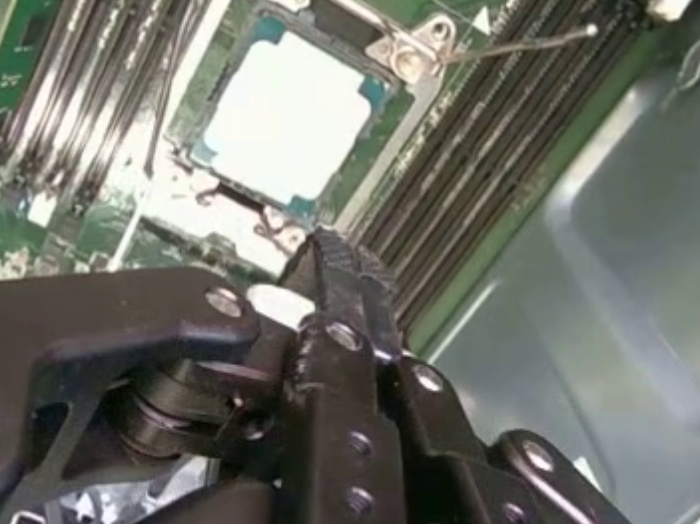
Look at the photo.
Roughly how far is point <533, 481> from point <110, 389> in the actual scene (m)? 0.061 metres.
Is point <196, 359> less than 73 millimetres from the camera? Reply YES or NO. NO.
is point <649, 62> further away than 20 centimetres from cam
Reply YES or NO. YES.
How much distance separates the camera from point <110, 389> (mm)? 105 millimetres.
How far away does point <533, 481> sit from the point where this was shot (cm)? 11.2 centimetres.
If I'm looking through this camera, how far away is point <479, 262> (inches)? 11.5 inches.
